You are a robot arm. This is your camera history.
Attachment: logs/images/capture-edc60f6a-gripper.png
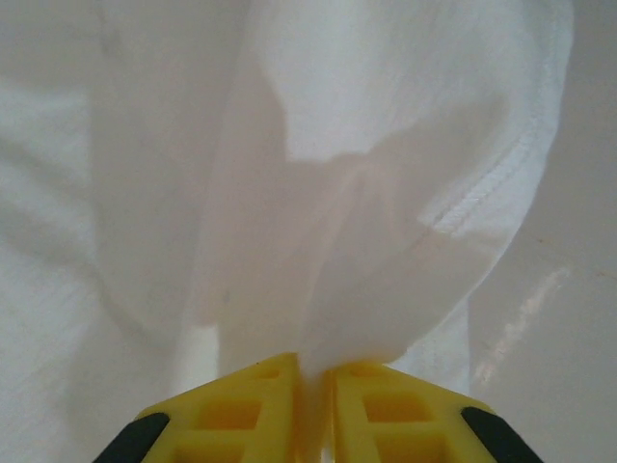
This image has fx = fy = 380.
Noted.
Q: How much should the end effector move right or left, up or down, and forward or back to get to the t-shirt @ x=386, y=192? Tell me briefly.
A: 25 mm to the right, 27 mm up and 56 mm forward.
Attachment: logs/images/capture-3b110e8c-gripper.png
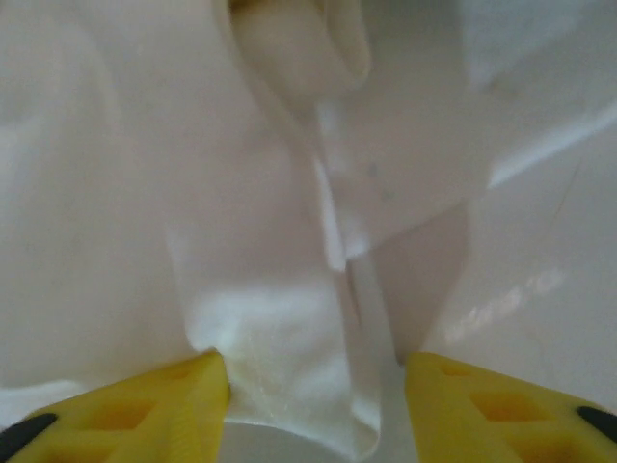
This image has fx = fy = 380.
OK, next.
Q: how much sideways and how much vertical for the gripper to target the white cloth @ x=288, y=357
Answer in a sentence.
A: That's 6 mm to the left and 8 mm up.
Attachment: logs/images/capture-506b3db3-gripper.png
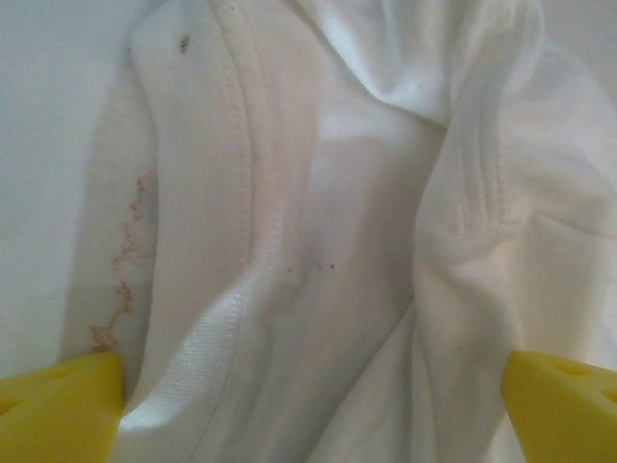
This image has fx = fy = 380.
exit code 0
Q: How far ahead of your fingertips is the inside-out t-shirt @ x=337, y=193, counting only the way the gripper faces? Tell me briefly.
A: 26 mm ahead.
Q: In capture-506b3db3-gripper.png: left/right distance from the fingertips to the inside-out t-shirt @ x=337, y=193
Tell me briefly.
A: Estimate: 6 mm to the right.
